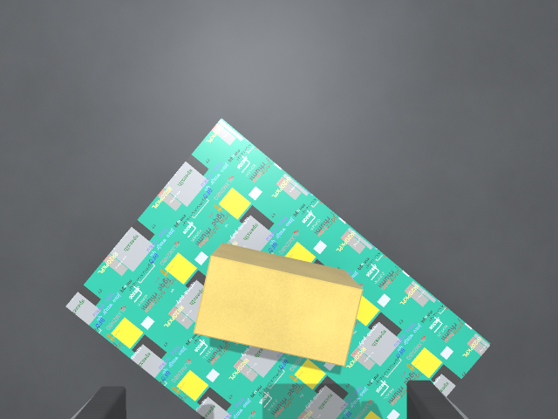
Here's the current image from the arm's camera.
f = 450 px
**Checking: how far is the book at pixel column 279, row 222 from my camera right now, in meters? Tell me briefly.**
Estimated at 0.278 meters.

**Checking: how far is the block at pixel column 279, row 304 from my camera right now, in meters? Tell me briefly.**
Estimated at 0.222 meters.

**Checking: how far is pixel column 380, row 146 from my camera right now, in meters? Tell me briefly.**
Estimated at 0.298 meters.

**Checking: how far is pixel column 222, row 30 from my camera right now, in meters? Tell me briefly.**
Estimated at 0.293 meters.

